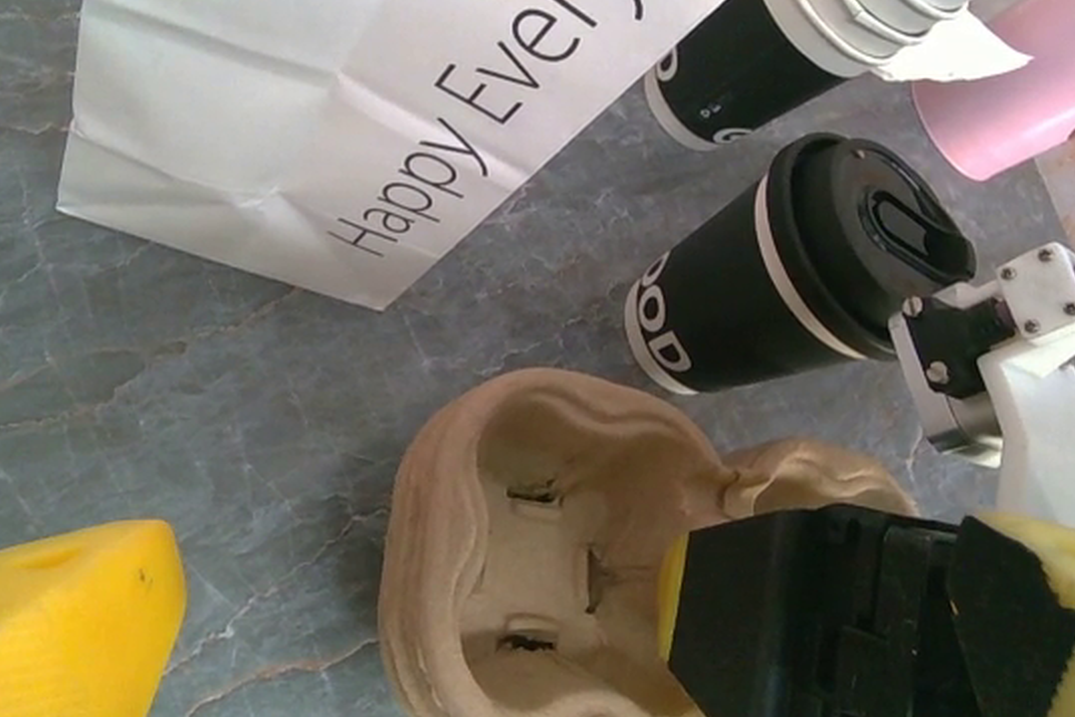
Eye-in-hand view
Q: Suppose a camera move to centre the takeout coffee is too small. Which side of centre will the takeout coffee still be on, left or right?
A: right
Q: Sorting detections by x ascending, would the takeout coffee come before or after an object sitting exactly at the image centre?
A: after
